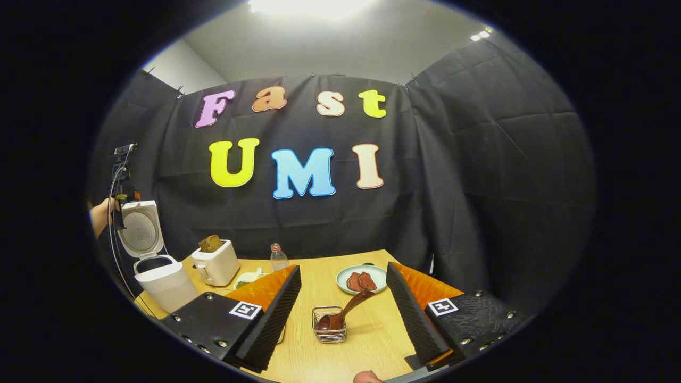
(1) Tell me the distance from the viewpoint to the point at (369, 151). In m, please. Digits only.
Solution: 1.031
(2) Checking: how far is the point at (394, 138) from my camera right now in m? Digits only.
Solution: 1.073
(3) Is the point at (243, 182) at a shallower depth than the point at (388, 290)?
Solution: no
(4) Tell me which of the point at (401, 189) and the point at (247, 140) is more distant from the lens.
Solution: point at (401, 189)
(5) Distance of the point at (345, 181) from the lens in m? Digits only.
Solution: 1.004
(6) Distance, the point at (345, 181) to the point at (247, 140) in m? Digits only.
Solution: 0.672
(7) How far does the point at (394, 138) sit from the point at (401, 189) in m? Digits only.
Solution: 0.399
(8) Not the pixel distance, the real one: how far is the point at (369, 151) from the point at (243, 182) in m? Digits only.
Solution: 0.797
